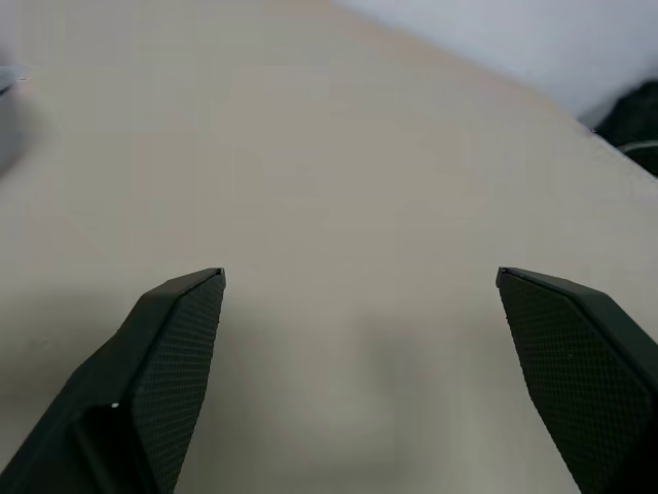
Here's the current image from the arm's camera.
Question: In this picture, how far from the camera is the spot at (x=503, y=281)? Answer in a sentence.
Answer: The spot at (x=503, y=281) has a depth from the camera of 10.1cm.

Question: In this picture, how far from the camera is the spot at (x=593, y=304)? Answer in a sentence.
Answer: The spot at (x=593, y=304) has a depth from the camera of 7.1cm.

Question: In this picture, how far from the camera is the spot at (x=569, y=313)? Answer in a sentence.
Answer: The spot at (x=569, y=313) has a depth from the camera of 7.3cm.

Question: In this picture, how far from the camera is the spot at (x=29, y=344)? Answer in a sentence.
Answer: The spot at (x=29, y=344) has a depth from the camera of 9.7cm.

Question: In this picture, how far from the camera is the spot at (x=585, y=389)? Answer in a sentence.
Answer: The spot at (x=585, y=389) has a depth from the camera of 6.8cm.

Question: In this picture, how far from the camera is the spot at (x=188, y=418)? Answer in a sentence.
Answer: The spot at (x=188, y=418) has a depth from the camera of 7.4cm.

